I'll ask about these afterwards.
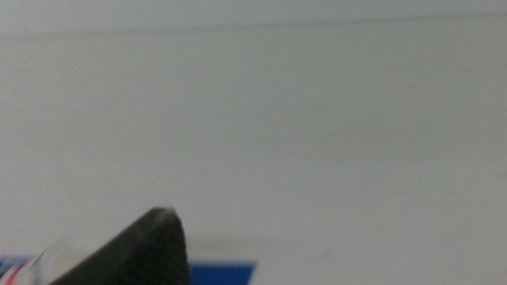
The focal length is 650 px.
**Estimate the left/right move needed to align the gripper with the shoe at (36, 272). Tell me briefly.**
Probably 0.183 metres to the left.

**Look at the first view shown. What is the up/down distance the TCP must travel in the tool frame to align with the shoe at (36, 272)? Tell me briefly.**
Target offset 0.159 metres down.

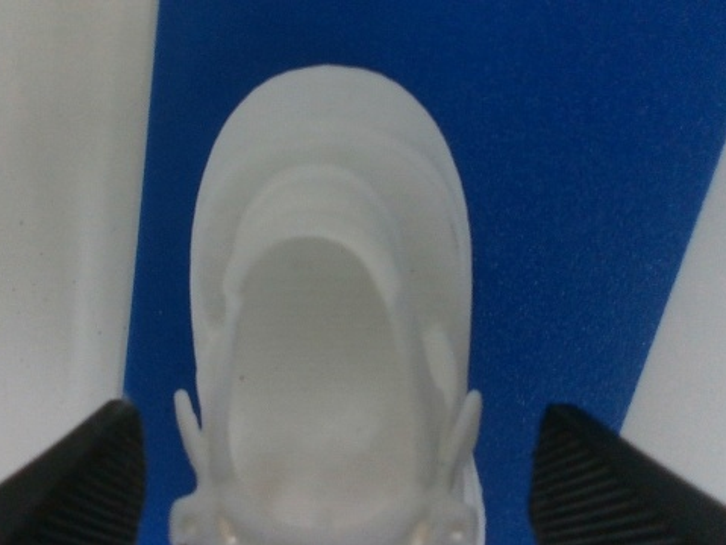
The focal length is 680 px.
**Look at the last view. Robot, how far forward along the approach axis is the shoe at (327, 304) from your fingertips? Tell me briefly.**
The shoe at (327, 304) is 0.019 metres ahead.

